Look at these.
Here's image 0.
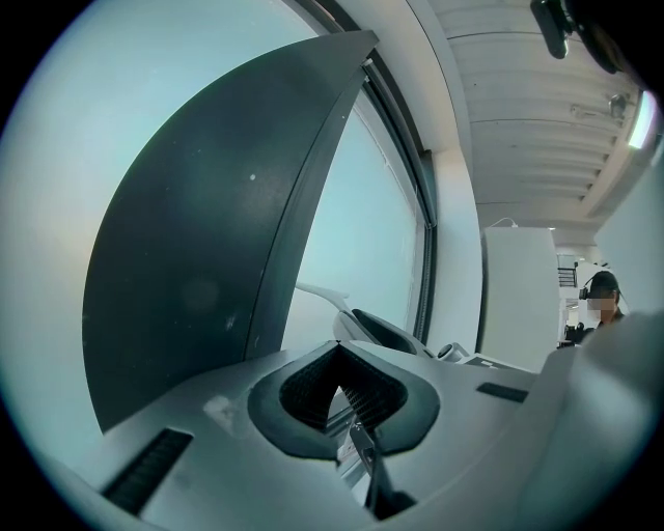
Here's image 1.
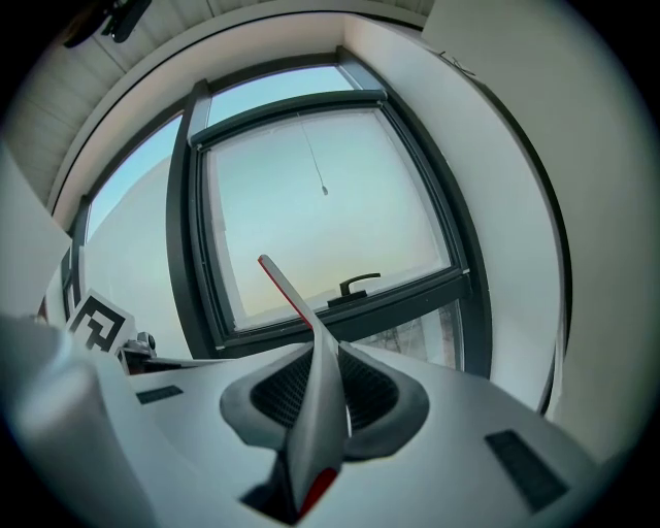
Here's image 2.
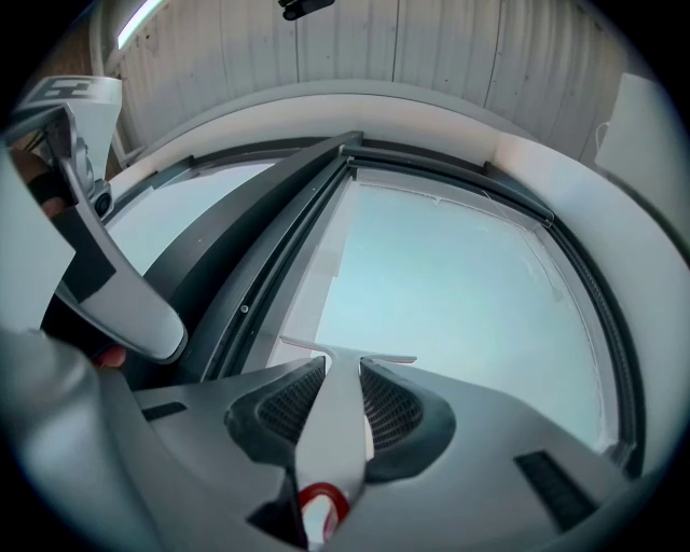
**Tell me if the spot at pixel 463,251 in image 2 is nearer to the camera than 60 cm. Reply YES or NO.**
YES

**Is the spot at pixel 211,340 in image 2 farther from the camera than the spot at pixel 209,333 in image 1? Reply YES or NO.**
NO

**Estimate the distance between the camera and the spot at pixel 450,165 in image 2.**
37.9 cm

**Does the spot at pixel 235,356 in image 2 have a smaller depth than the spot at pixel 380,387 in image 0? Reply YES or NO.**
NO

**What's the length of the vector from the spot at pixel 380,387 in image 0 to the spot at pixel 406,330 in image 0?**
78.7 cm

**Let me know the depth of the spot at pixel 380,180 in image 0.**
46.3 cm

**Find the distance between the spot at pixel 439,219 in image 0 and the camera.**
85.8 cm

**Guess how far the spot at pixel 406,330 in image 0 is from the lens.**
72.2 cm

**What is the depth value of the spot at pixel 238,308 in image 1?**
47.1 cm

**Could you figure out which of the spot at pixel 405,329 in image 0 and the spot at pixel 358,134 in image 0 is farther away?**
the spot at pixel 405,329 in image 0

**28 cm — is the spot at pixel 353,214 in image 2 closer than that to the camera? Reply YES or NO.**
NO

